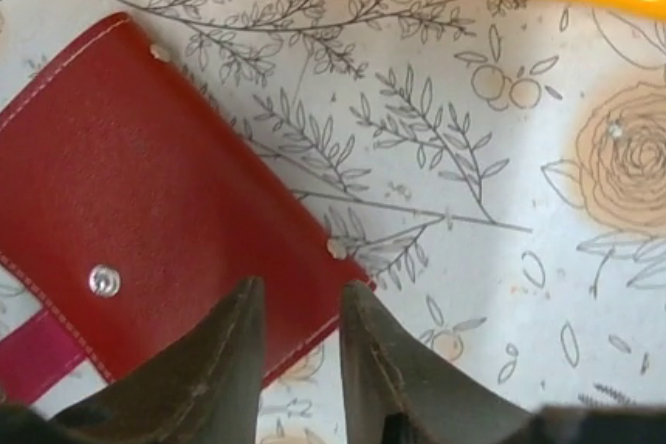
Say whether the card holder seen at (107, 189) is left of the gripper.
yes
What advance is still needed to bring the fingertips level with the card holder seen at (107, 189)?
The card holder seen at (107, 189) lies ahead of the gripper tips, along the gripper axis, by 4.1 cm.
